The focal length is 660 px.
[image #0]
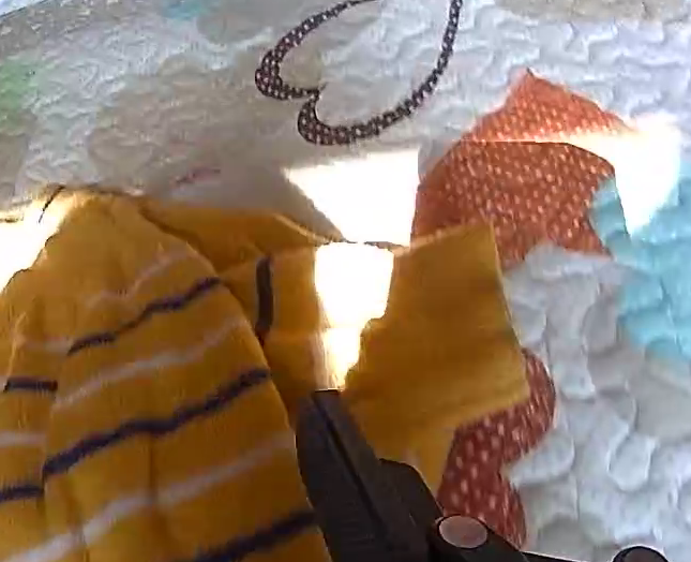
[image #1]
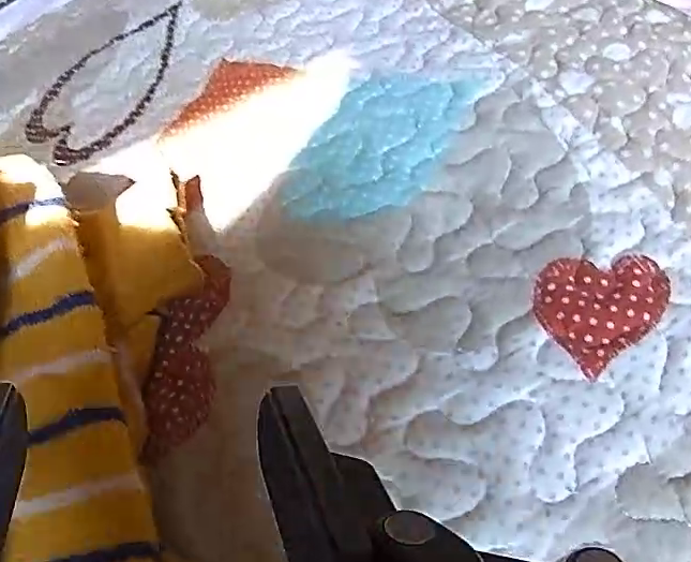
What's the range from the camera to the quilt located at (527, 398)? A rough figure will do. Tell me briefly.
19 centimeters.
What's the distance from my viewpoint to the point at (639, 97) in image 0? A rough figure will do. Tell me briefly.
It's about 27 centimeters away.
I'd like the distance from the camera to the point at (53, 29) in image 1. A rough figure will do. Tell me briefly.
It's 48 centimeters away.
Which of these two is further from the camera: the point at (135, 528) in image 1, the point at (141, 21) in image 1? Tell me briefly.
Probably the point at (141, 21) in image 1.
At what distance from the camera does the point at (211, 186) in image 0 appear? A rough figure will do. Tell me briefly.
Somewhere near 30 centimeters.
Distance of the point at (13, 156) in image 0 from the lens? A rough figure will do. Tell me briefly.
Depth: 35 centimeters.
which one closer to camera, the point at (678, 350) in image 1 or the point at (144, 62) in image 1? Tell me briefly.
The point at (678, 350) in image 1, I think.
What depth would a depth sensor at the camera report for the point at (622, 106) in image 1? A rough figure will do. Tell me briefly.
24 centimeters, roughly.
